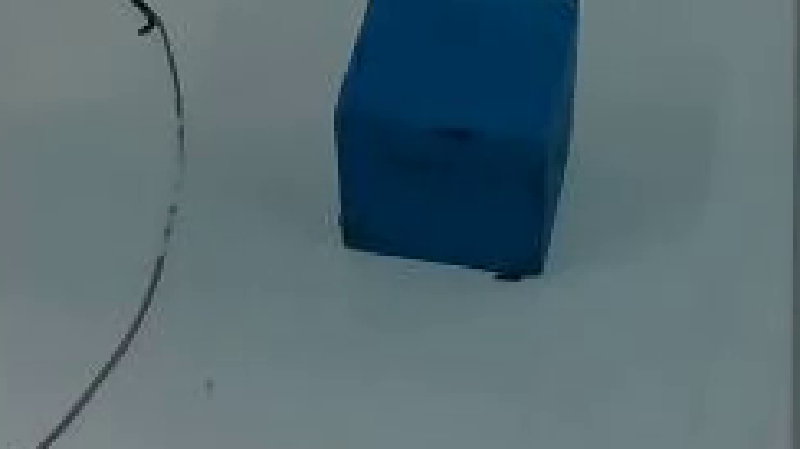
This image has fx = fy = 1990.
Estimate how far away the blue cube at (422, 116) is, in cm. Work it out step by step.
True size ≈ 5.3 cm
Endpoints: (338, 102), (568, 141)
Size in the image = √((568 − 338)² + (141 − 102)²) = 233 px
Depth = focal length × true size ÷ size in the image = 1990 × 5.3 ÷ 233 = 45.3 cm
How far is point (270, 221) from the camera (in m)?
0.496
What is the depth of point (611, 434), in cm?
44.9
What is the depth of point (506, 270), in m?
0.480
